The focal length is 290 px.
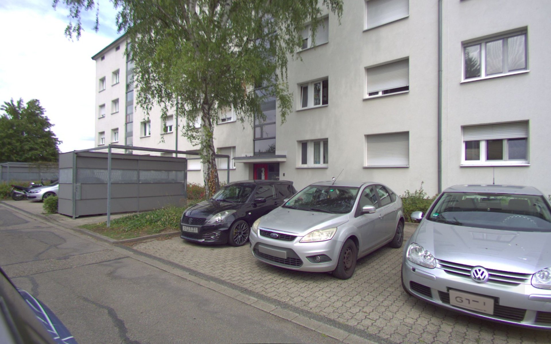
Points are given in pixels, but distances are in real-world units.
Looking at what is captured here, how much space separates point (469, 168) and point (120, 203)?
1252 centimetres

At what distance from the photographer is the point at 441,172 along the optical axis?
32.2 feet

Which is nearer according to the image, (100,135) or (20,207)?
(20,207)

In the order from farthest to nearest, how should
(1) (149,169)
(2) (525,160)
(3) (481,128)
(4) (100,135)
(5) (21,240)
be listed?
1. (4) (100,135)
2. (1) (149,169)
3. (3) (481,128)
4. (2) (525,160)
5. (5) (21,240)

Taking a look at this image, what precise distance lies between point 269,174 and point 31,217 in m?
10.3

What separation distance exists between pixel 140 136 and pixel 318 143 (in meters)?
17.2

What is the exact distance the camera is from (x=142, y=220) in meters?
8.12

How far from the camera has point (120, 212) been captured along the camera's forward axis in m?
11.0

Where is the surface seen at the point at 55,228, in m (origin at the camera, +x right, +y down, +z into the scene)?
(-6.42, 1.68, 8.53)

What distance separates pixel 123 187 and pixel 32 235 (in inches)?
149

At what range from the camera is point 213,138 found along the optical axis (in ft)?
28.4

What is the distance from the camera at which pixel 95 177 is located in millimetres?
10366

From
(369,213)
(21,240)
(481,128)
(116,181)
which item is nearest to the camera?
(369,213)

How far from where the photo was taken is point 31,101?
84.9 ft

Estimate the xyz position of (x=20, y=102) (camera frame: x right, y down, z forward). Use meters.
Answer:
(-21.50, -5.72, 24.54)

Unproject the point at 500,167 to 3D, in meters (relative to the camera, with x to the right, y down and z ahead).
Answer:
(7.15, -0.10, 8.95)

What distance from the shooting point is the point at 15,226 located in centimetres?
908

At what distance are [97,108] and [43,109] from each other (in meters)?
5.21

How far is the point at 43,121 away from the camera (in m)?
25.3

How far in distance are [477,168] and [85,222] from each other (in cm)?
1301

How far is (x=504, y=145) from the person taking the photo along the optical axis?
9.18 metres

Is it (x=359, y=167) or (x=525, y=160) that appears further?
(x=359, y=167)

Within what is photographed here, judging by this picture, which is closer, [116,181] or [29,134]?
[116,181]
